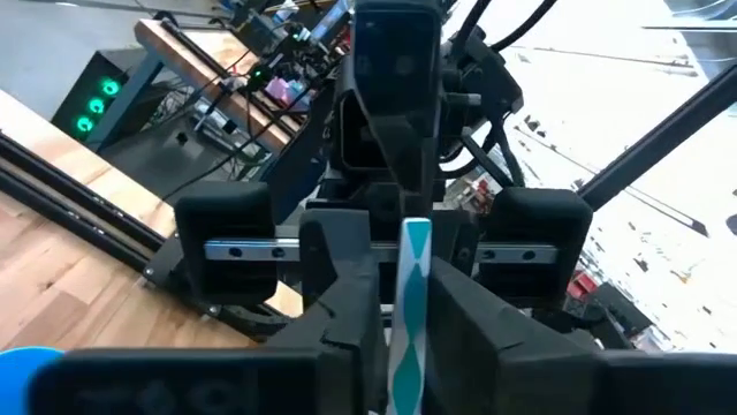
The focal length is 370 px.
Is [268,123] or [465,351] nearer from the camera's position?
[465,351]

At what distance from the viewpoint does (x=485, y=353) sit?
6.9cm

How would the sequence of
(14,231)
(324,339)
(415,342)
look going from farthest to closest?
(14,231), (415,342), (324,339)

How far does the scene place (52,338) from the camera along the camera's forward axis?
1.336 ft

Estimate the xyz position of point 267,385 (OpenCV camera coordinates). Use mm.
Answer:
(-10, 17, 36)

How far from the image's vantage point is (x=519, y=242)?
7.49 inches

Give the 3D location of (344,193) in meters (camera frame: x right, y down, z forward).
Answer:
(-0.013, -0.009, 0.190)

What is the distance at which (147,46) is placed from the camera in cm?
142.1

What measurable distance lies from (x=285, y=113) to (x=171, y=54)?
48.6 centimetres

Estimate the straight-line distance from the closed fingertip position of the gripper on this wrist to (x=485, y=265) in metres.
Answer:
0.102

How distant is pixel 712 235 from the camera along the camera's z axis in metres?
2.951

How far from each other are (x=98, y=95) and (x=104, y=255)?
5.455ft

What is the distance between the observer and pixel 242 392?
0.117ft

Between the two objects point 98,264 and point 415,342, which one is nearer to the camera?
point 415,342

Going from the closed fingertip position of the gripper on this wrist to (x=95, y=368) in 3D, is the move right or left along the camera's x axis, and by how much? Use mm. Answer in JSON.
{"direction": "left", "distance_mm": 36}

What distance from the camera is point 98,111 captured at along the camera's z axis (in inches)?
70.38

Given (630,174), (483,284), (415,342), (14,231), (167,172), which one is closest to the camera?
(415,342)

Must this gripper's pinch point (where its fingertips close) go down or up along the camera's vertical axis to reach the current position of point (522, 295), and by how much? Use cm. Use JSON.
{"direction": "down", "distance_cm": 2.6}

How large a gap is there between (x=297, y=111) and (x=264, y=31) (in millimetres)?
1516

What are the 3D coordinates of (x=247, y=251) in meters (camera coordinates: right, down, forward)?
(-0.060, 0.020, 0.180)

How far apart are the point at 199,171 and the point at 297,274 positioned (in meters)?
2.297

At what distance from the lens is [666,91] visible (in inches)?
112.34

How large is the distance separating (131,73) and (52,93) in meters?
0.595

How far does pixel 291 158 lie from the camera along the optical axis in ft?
1.788

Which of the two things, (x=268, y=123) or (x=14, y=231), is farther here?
(x=268, y=123)

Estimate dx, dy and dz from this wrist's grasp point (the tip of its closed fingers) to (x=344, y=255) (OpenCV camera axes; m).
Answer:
(-0.021, -0.001, 0.048)

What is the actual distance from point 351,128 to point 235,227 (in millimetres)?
75
